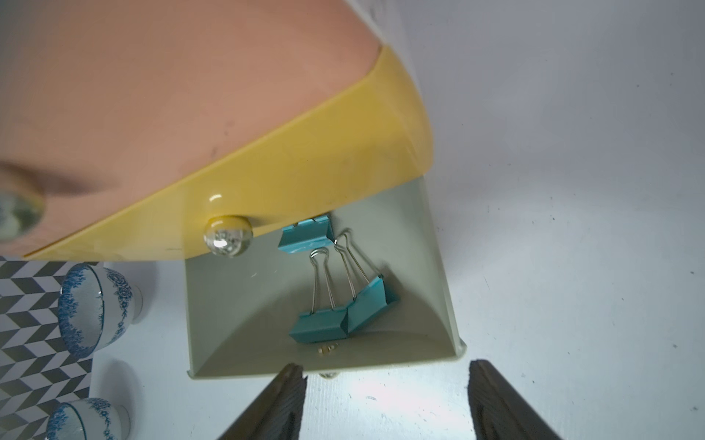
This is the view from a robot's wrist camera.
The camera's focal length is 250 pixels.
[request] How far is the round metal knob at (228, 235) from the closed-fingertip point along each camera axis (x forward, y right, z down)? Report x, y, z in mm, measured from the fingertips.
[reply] (20, -66, -47)
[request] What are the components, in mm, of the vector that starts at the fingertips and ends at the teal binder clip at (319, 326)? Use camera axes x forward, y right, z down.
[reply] (118, -40, 29)
